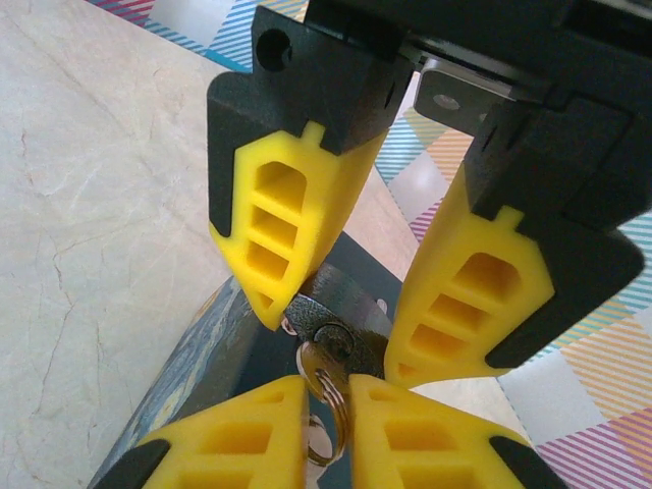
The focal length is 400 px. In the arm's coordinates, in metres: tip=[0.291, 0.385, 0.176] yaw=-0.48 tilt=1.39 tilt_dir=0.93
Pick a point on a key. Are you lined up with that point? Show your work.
Key: at (324, 369)
Spot straight below the gripper: (327, 396)
Offset right in the image ≈ 0.000 m
Offset up in the image ≈ 0.008 m
Image right, in the arm's axes = (cos(yaw), sin(yaw)) = (cos(-0.48), sin(-0.48)) = (0.887, -0.462)
Image up, in the arm's axes = (-sin(yaw), cos(yaw)) = (0.462, 0.887)
Move = offset right × image right + offset up × image up = 0.000 × (0.887, -0.462) + 0.008 × (0.462, 0.887) = (0.004, 0.007) m
New position = tip + move = (0.291, 0.385) + (0.004, 0.007) = (0.295, 0.392) m
Length of the move = √(0.004² + 0.007²) = 0.008 m
Lined up (within 0.02 m)? 0.008 < 0.02, so yes
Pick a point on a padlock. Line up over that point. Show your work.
Padlock: at (351, 321)
Spot straight below the gripper: (327, 396)
Offset right in the image ≈ 0.000 m
Offset up in the image ≈ 0.017 m
Image right, in the arm's axes = (cos(yaw), sin(yaw)) = (cos(-0.48), sin(-0.48)) = (0.887, -0.462)
Image up, in the arm's axes = (-sin(yaw), cos(yaw)) = (0.462, 0.887)
Move = offset right × image right + offset up × image up = 0.000 × (0.887, -0.462) + 0.017 × (0.462, 0.887) = (0.008, 0.015) m
New position = tip + move = (0.291, 0.385) + (0.008, 0.015) = (0.299, 0.400) m
Length of the move = √(0.008² + 0.015²) = 0.017 m
Lined up to begin with (within 0.02 m)? 0.017 < 0.02, so yes
